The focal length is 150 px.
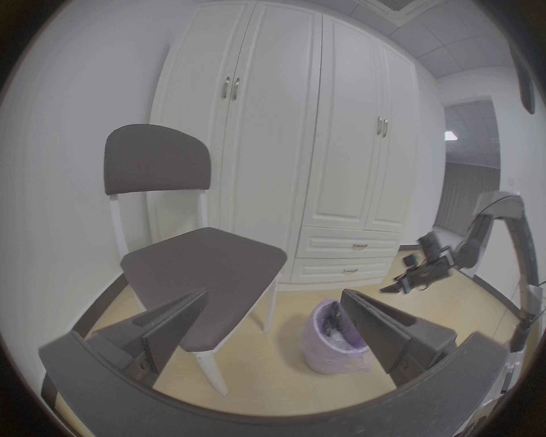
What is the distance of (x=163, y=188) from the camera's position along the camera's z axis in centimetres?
40.2

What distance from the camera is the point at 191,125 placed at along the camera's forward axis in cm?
53.7

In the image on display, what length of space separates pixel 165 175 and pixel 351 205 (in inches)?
32.83

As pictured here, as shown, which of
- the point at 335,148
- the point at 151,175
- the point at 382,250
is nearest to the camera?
the point at 151,175

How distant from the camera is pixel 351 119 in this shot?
0.594 m

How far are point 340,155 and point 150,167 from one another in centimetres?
77.0

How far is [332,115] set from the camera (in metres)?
0.584

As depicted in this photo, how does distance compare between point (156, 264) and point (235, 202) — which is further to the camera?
point (235, 202)

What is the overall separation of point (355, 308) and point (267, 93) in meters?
0.768

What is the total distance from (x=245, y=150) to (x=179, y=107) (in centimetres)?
39.0

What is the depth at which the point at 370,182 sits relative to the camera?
703mm

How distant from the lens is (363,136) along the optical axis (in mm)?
625

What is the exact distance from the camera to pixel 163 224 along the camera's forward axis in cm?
64.8

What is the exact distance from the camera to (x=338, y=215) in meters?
0.739

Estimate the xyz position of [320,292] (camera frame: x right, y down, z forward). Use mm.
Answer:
(311, 477, 880)

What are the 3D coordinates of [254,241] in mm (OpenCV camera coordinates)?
(-64, 79, 509)

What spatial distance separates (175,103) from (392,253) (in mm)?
1575

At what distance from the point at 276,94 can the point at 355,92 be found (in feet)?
1.399

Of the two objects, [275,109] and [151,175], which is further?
[275,109]

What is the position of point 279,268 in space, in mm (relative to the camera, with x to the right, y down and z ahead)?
(19, 138, 398)

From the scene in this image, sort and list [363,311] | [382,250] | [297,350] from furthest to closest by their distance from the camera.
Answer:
1. [382,250]
2. [297,350]
3. [363,311]

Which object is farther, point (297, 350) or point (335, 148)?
point (335, 148)

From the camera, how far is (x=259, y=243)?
0.505 meters
